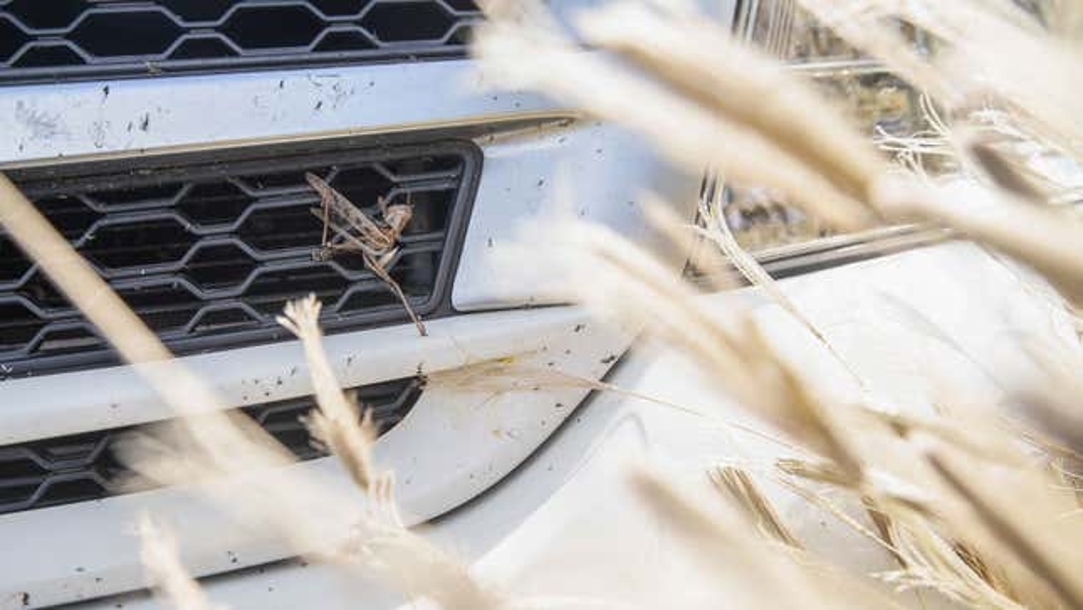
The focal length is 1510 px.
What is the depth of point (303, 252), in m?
0.591
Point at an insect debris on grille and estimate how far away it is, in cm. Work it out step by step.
Position in the image: (363, 234)
Opposite edges: (306, 173), (427, 335)
Apparent span = sqrt((427 - 306)^2 + (335 - 173)^2) = 202 px
Physical span ≈ 7.9 cm
Depth = focal length * physical span / apparent span = 1510 * 7.9 / 202 = 59.1 cm
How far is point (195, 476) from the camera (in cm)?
57.2
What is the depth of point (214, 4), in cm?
57.8
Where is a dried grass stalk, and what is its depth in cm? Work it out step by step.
Position in the image: (753, 503)
Opposite edges: (717, 468), (798, 548)
Apparent span = sqrt((798 - 717)^2 + (548 - 468)^2) = 114 px
Physical span ≈ 4.1 cm
Depth = focal length * physical span / apparent span = 1510 * 4.1 / 114 = 54.3 cm
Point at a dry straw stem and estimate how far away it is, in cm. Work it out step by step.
Position in the image: (659, 116)
Opposite edges: (481, 29), (867, 214)
Apparent span = sqrt((867 - 481)^2 + (214 - 29)^2) = 428 px
Physical span ≈ 12.6 cm
Depth = focal length * physical span / apparent span = 1510 * 12.6 / 428 = 44.5 cm
